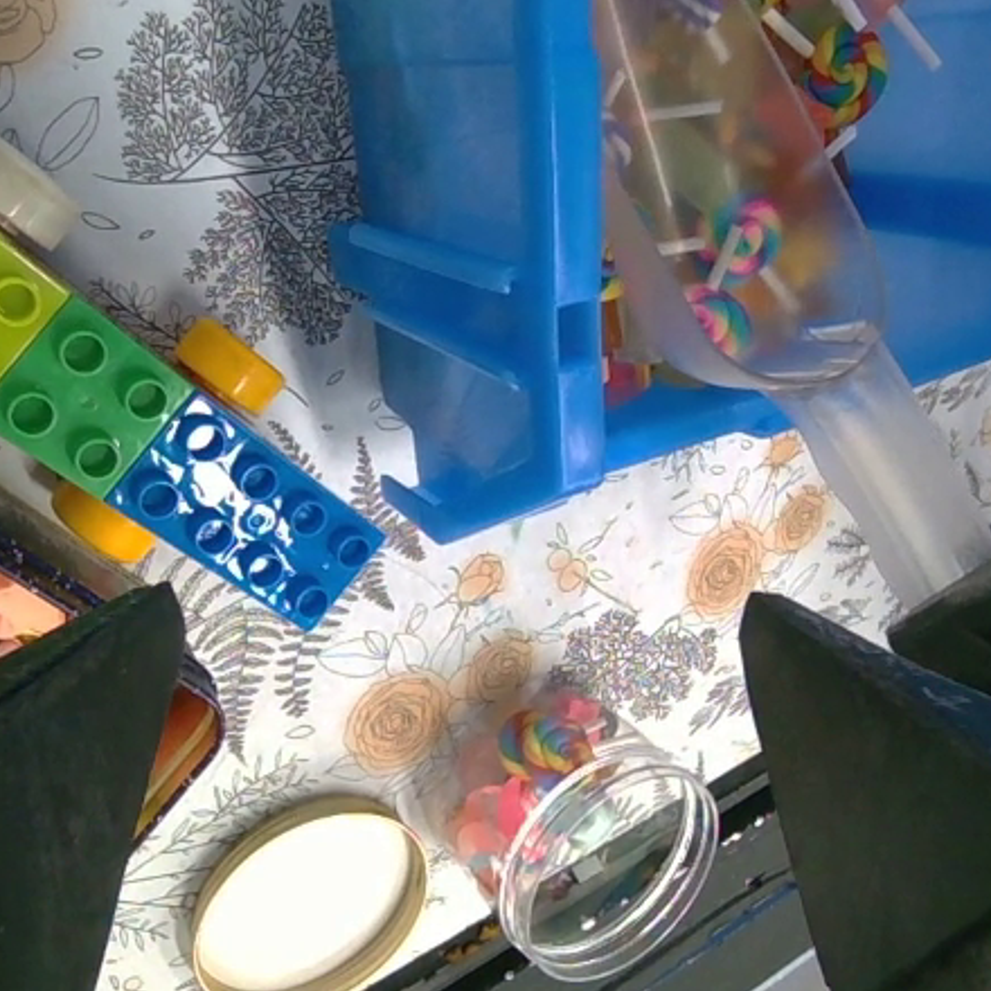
Would a ruler show the jar at pixel column 570, row 814 as wider than 64 mm?
Yes.
Which of the translucent scoop at pixel column 737, row 235 or the lid at pixel column 311, row 897 is the shorter distance from the camera?
The translucent scoop.
please estimate depth for the jar at pixel column 570, row 814
Measure in mm. No need to be exact.
323 mm.
